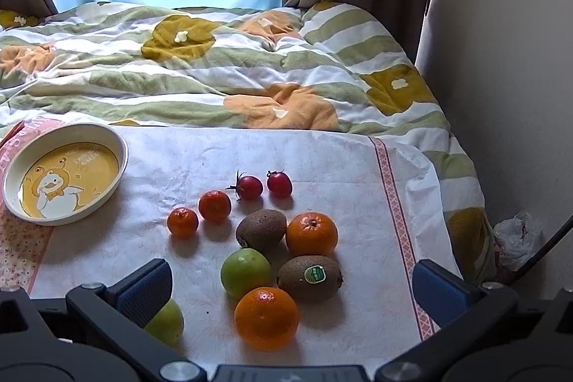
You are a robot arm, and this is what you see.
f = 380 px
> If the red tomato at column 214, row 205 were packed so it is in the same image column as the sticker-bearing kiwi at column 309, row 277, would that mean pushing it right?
yes
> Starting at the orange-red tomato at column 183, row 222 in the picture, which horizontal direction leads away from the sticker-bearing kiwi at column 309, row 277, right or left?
left
